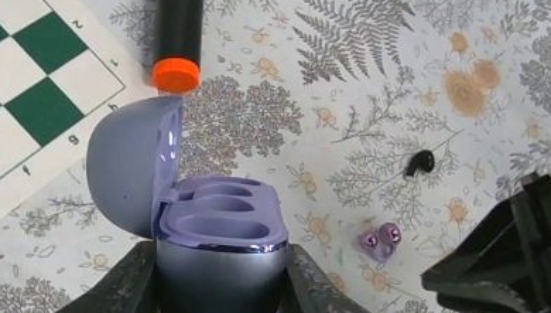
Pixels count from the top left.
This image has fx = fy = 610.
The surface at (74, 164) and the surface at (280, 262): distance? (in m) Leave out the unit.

0.29

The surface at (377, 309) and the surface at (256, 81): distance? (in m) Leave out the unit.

0.19

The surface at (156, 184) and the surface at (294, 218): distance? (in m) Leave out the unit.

0.32

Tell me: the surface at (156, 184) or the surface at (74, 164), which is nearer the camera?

surface at (156, 184)

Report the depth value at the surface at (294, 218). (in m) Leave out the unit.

0.43

